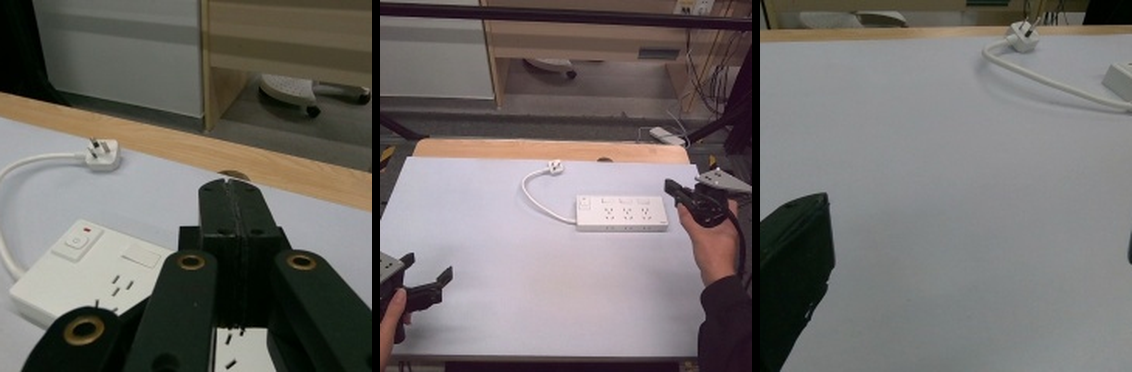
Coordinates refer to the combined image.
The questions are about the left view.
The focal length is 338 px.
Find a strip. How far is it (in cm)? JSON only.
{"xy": [95, 272], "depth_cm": 25.8}
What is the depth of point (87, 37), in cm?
151.6
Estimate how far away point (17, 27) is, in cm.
133.1
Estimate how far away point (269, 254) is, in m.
0.08
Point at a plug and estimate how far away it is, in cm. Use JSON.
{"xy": [102, 155], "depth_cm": 38.9}
